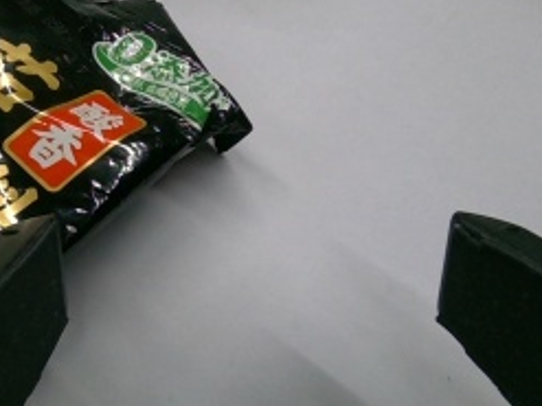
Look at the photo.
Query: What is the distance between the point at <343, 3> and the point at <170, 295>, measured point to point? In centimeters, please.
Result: 19.3cm
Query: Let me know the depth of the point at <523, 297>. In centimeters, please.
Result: 8.0cm
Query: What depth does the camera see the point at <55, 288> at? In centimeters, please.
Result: 7.7cm
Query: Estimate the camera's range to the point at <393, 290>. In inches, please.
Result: 5.7in
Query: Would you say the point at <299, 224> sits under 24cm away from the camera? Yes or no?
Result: yes
